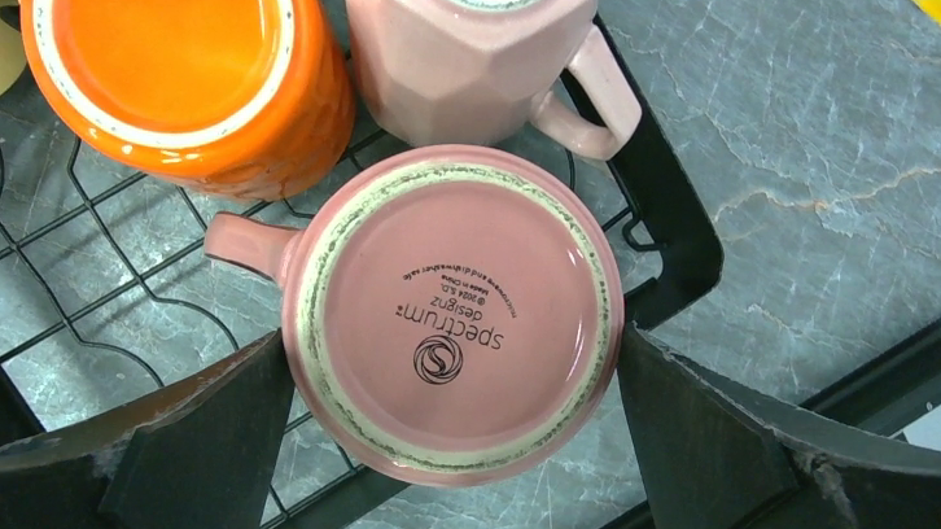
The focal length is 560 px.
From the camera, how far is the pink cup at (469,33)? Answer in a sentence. Measured from the camera, the pink cup at (469,33) is 14.1 centimetres away.
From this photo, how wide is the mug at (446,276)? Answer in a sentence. The width across the mug at (446,276) works out to 8.0 centimetres.
